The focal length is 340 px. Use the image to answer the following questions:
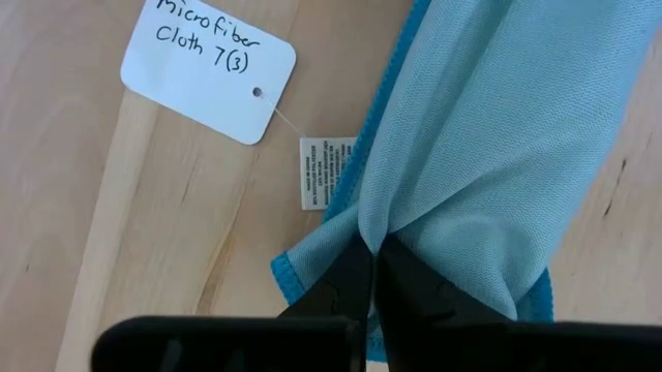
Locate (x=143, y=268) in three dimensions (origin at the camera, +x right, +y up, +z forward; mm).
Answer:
(-59, -24, 103)

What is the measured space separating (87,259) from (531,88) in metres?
0.140

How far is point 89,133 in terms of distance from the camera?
0.097 meters

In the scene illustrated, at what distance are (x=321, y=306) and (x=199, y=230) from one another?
5.8 cm

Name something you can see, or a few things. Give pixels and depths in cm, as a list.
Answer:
- white paper tag (208, 64): 9.8 cm
- small sewn label (322, 172): 10.3 cm

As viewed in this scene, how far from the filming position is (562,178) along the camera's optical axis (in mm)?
93

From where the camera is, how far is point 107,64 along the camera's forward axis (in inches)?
3.74

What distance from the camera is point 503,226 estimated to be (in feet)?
0.312

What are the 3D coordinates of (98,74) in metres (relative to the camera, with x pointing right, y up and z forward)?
(-0.068, 0.033, 0.095)

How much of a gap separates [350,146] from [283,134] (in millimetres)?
20

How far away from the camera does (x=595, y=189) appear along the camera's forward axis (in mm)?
108

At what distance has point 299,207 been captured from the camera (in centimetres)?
10.3

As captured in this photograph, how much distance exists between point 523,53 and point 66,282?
15.1 centimetres

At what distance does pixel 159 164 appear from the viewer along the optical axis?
9.9 cm

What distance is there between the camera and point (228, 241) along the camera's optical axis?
0.103 meters
